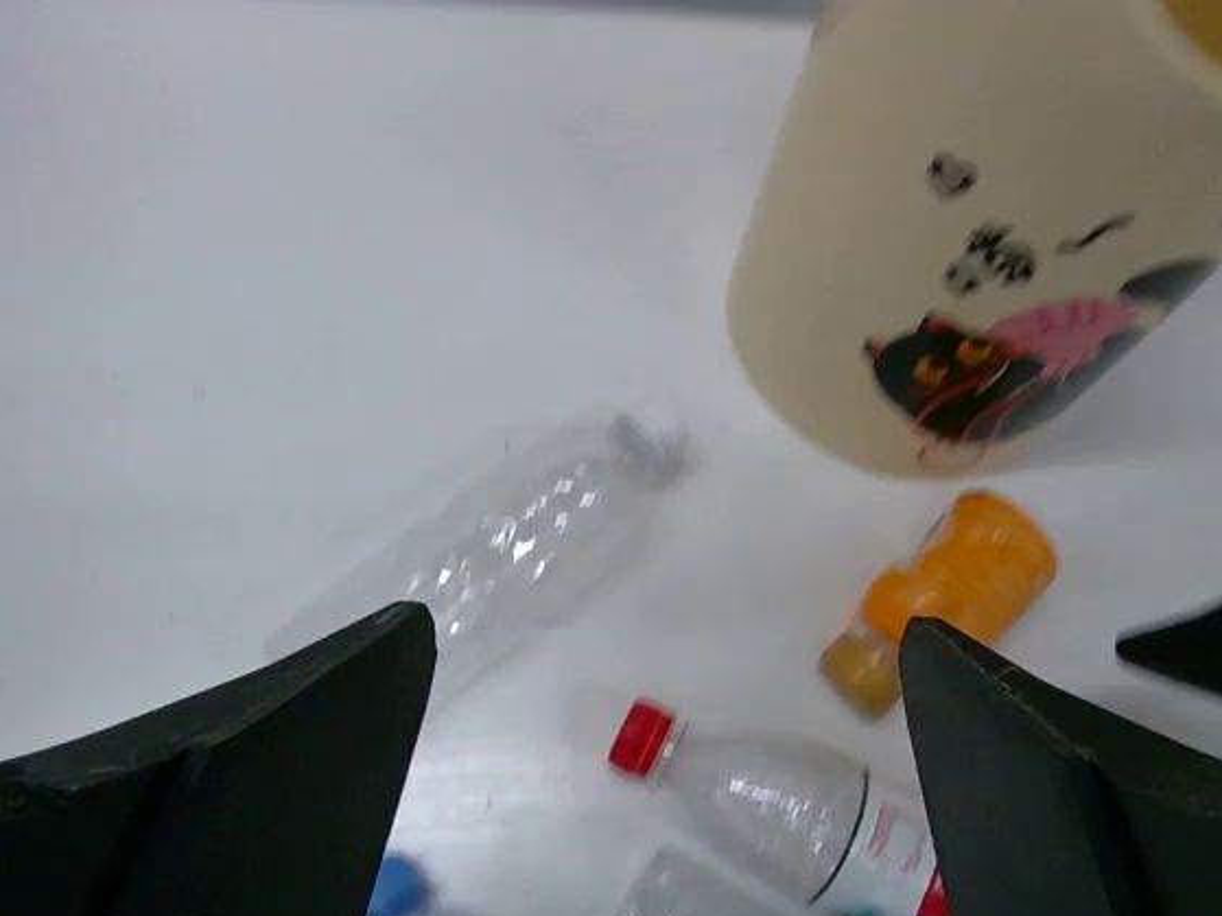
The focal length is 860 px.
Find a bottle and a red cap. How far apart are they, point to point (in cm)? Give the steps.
Bottle: at (792, 809), depth ≈ 35.2 cm
Red cap: at (637, 748), depth ≈ 36.0 cm
Gap in the image plane ≈ 6.8 cm
Depth gap = 36.0 − 35.2 = 0.8 cm
Straight-line distance = √(gap in the image plane² + depth gap²) = √(6.8² + 0.8²) = 6.8 cm
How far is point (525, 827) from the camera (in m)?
0.38
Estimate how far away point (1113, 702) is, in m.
0.45
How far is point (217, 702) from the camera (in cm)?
9.7
